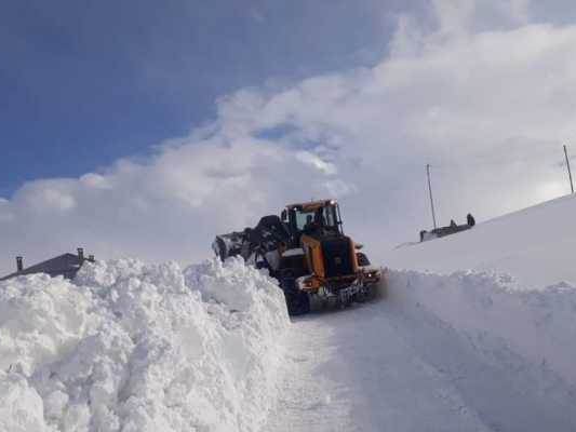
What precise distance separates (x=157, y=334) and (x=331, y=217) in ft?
30.5

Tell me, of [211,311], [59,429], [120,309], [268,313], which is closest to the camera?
[59,429]

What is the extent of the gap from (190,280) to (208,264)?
0.44 meters

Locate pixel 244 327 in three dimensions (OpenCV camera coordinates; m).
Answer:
(-0.60, 1.56, 6.83)

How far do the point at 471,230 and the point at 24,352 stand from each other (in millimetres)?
25585

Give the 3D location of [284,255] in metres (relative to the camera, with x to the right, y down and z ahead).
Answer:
(-0.08, 1.03, 12.69)

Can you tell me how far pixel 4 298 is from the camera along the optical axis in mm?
3663

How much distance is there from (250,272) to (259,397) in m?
5.04

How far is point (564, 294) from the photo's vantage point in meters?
4.97

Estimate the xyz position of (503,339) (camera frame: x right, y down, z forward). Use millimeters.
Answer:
(2540, 1464, 5761)

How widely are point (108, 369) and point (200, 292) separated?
15.2 feet

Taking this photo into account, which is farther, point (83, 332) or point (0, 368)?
point (83, 332)

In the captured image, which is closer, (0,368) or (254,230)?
(0,368)

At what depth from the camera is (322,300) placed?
1275cm

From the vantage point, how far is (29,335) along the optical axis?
360 cm

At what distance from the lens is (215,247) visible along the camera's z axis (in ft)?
55.0

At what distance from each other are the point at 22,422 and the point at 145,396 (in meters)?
0.89

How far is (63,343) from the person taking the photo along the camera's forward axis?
376 centimetres

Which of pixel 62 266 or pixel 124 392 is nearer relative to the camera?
pixel 124 392

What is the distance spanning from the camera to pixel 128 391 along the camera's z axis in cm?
351

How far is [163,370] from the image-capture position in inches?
150

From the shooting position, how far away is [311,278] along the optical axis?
1150 cm

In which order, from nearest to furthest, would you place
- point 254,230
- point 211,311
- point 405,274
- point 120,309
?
point 120,309
point 211,311
point 405,274
point 254,230
